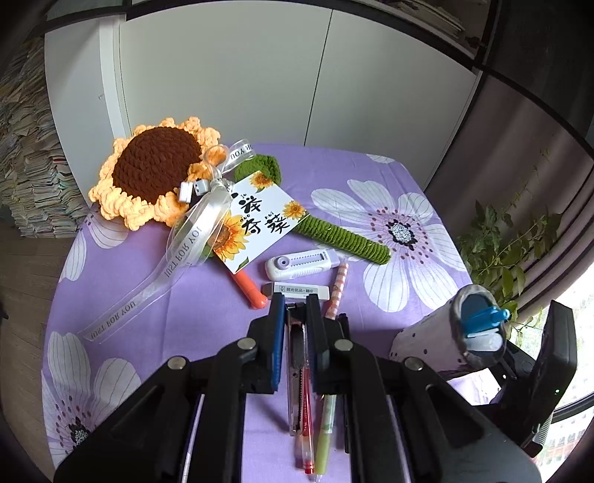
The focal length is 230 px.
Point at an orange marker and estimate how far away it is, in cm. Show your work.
Position in the image: (249, 288)
Edge pixels: (239, 271), (263, 308)
Span in the image = √((263 - 239)² + (308 - 271)²) = 44 px
Physical span ≈ 4.3 cm
Depth = focal length · physical span / span in the image = 230 · 4.3 / 44 = 22.5 cm
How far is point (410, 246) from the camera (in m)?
0.293
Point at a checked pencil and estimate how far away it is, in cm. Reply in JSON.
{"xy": [339, 288], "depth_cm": 22.7}
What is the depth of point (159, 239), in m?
0.236
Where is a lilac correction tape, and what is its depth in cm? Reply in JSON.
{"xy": [303, 263], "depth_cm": 23.3}
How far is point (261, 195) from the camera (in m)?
0.257
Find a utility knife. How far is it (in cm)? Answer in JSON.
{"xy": [295, 372], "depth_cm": 10.9}
